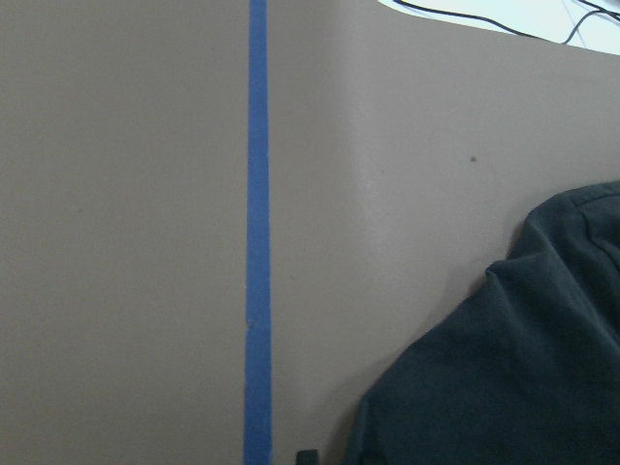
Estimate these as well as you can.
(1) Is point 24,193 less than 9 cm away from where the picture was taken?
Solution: No.
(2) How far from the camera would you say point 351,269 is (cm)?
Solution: Roughly 20.2 cm.
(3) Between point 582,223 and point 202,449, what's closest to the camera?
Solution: Point 202,449.
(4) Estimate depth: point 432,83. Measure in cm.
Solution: Roughly 27.5 cm.
